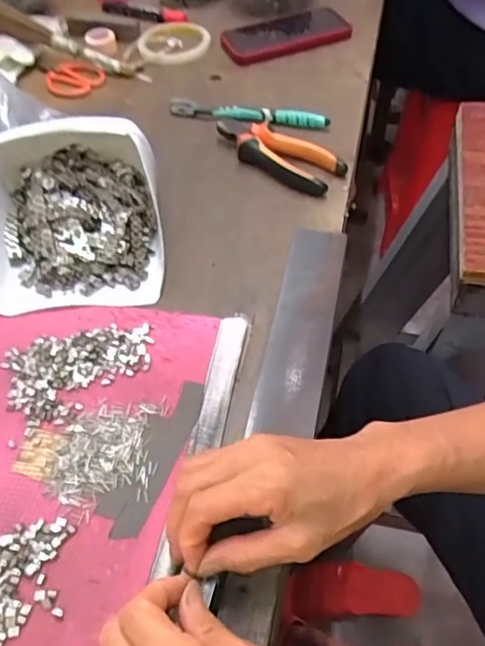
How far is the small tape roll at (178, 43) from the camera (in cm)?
77.7
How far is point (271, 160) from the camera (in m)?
0.594
